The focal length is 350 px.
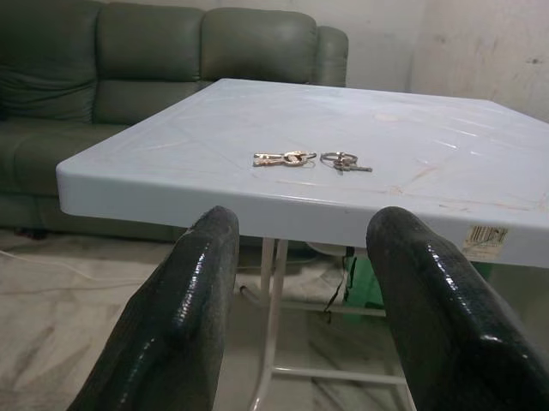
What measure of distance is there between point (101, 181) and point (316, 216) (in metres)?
0.175

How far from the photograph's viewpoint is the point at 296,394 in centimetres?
85.8

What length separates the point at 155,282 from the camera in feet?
0.211

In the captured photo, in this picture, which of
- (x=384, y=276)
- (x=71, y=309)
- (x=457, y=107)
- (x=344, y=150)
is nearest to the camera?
(x=384, y=276)

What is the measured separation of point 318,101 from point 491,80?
709mm

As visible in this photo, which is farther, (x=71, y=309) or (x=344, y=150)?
(x=71, y=309)

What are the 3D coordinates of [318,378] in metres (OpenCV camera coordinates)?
(0.112, 0.459, 0.902)

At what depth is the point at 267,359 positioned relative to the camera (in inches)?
30.49

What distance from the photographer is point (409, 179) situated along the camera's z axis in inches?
13.35

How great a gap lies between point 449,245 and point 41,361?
1126 millimetres

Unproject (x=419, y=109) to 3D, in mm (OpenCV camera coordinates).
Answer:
(290, -186, 702)

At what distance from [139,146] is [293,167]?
6.48 inches

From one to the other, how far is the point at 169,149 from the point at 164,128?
91mm

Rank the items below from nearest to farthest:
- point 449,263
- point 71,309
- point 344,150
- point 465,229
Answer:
point 449,263 < point 465,229 < point 344,150 < point 71,309

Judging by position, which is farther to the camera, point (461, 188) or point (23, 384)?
point (23, 384)

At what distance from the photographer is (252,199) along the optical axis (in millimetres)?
277

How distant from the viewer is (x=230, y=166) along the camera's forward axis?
1.095ft

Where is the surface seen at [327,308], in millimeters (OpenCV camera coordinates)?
(157, 325, 1060)

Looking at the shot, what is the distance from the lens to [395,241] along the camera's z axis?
0.083 meters

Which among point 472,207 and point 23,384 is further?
point 23,384

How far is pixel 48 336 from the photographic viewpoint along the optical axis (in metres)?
0.973

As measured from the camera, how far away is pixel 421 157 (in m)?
0.410

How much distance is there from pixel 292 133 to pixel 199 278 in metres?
0.423
